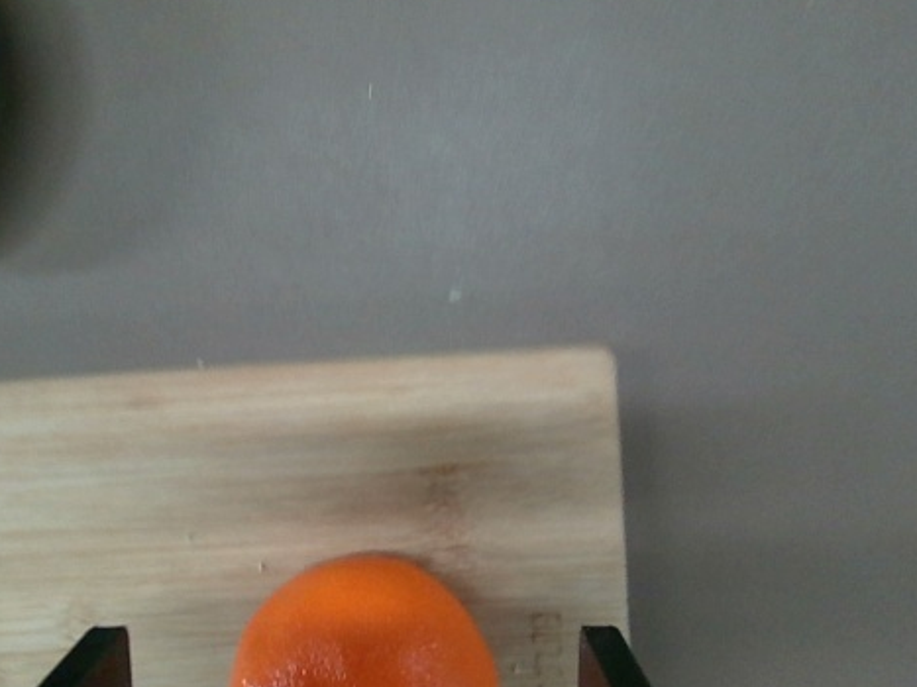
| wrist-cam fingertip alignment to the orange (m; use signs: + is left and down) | 0.000, 0.026 |
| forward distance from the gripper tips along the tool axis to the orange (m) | 0.032 |
